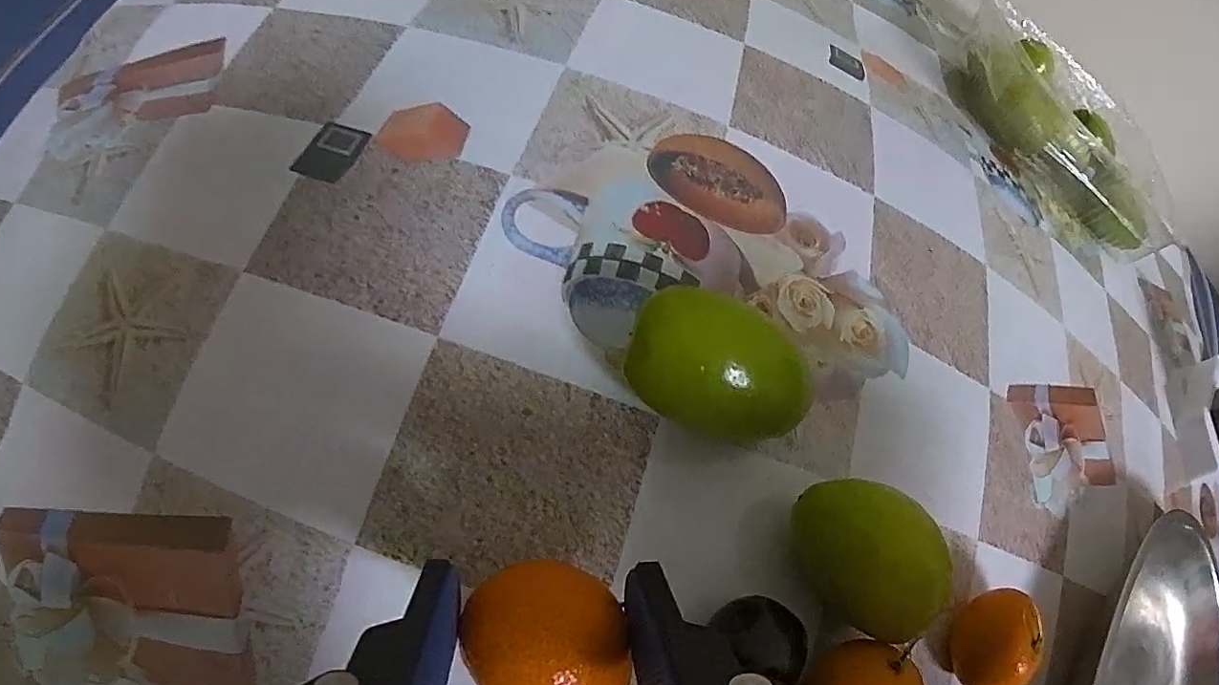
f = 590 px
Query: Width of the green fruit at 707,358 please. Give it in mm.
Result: 34 millimetres
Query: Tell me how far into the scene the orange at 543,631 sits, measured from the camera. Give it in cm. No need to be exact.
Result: 11 centimetres
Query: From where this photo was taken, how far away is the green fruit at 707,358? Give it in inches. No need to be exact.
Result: 5 inches
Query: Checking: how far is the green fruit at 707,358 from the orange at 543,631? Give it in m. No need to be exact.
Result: 0.07 metres
